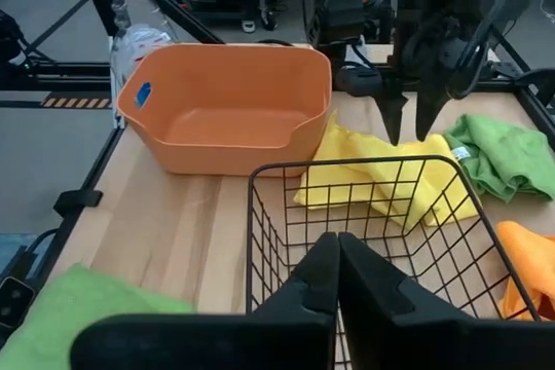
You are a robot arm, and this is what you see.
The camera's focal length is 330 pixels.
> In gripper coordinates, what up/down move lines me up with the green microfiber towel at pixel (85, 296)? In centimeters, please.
down by 17.9 centimeters
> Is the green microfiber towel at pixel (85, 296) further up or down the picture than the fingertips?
down
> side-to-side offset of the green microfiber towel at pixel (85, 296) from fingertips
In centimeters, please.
left by 24.8 centimeters
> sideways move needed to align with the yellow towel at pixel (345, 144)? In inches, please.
right by 1.7 inches
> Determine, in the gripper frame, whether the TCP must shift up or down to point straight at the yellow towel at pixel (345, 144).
down
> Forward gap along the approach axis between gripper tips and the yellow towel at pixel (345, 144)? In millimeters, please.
about 376 millimeters
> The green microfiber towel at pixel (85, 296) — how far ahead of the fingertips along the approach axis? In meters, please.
about 0.192 meters
